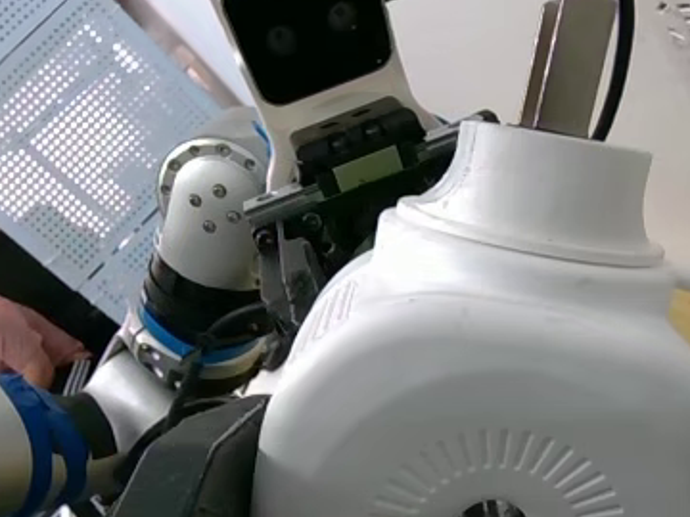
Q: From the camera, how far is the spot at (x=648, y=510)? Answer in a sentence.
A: The depth is 7.6 cm.
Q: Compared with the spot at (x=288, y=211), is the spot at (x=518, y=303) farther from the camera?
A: no
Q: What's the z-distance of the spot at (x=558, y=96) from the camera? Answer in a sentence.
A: The camera is 9.2 cm from the spot at (x=558, y=96).
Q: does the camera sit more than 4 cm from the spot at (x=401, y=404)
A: yes
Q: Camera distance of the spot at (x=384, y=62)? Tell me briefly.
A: 21.7 cm, roughly.
